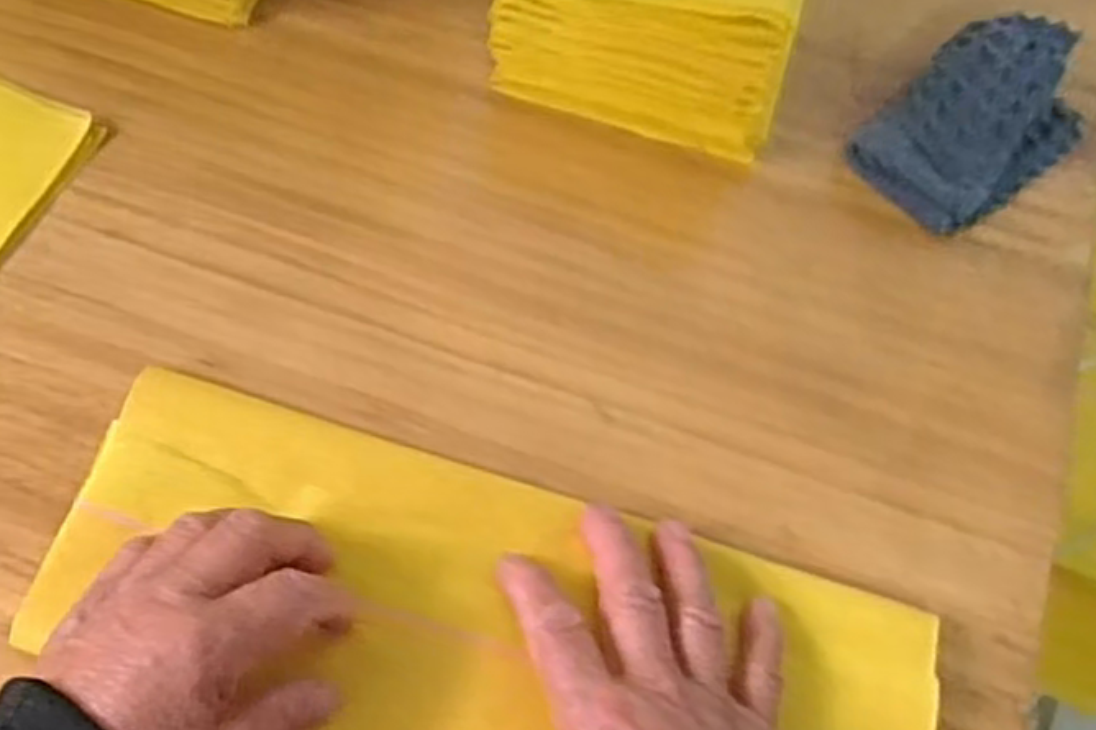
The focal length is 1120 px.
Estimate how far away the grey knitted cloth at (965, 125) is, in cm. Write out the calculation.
Edges: (896, 208), (1075, 31)
Real size ≈ 11.6 cm
Apparent size = √((1075 − 896)² + (208 − 31)²) = 252 px
Depth = focal length × real size ÷ apparent size = 1120 × 11.6 ÷ 252 = 51.6 cm
